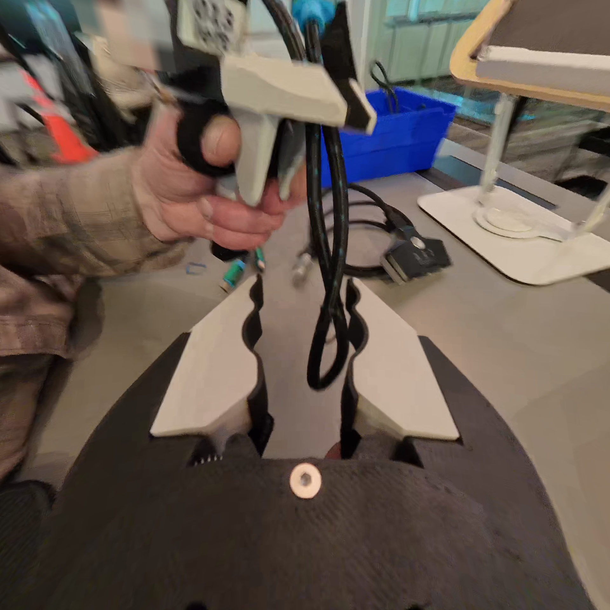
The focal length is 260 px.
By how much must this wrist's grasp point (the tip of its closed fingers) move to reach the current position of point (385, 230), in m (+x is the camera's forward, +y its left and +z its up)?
(0.221, -0.118, 0.094)

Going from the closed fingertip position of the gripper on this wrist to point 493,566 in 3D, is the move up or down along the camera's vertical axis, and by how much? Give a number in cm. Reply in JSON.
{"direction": "down", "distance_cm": 5.6}

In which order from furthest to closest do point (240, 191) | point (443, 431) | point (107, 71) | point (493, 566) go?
point (107, 71) → point (240, 191) → point (443, 431) → point (493, 566)

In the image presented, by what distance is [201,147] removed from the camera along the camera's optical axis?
12.5 centimetres

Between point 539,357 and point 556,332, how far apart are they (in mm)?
42

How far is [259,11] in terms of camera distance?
3.534 meters

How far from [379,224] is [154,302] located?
316 mm

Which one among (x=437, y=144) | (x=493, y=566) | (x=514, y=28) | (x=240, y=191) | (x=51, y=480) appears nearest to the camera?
(x=493, y=566)

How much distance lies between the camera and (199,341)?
0.088m

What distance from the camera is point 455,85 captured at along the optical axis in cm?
414.1

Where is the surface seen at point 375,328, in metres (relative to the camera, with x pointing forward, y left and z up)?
(0.095, -0.026, -0.009)

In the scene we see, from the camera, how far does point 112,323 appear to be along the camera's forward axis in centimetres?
27.9

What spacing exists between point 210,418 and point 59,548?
30 mm

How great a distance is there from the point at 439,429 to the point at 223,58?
0.487ft

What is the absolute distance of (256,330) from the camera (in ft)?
0.346

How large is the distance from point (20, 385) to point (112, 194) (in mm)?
171

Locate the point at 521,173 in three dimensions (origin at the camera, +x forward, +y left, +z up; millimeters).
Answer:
(487, -413, 249)

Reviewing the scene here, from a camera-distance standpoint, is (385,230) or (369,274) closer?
(369,274)

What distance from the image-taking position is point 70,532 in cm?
4.6

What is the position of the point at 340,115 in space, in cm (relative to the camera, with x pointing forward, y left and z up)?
(9.2, -1.3, 6.8)

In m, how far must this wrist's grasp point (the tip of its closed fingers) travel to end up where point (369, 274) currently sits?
0.174

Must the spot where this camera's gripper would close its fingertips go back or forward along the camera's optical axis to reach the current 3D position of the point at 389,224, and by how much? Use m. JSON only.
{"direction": "forward", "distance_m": 0.151}

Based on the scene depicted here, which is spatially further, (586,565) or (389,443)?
(586,565)

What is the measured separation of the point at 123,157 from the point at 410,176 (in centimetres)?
48.0

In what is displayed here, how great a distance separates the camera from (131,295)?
30.7 cm

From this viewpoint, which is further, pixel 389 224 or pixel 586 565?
pixel 389 224

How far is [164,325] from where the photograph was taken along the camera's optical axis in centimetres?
27.4
